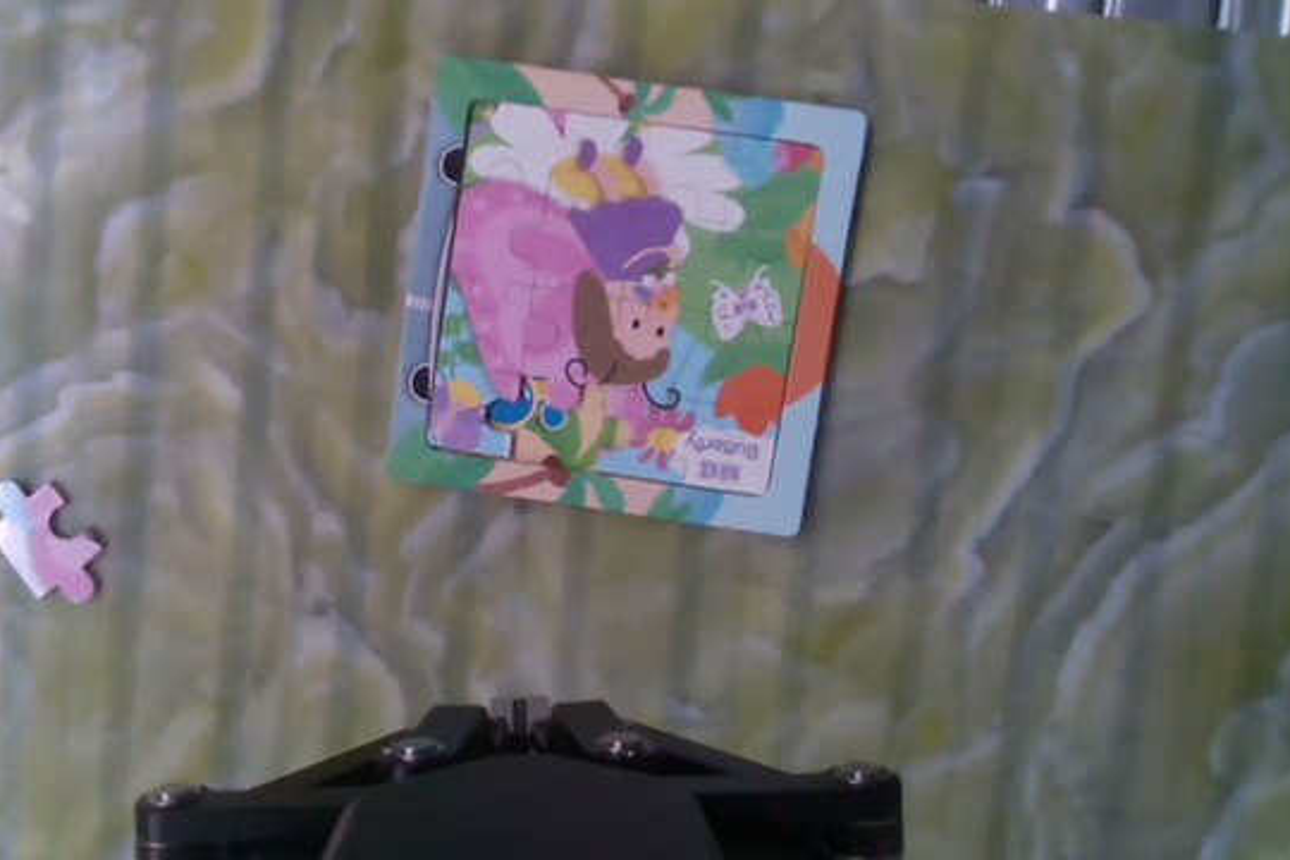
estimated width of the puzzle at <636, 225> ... 5.7 inches
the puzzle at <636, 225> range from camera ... 14.7 inches
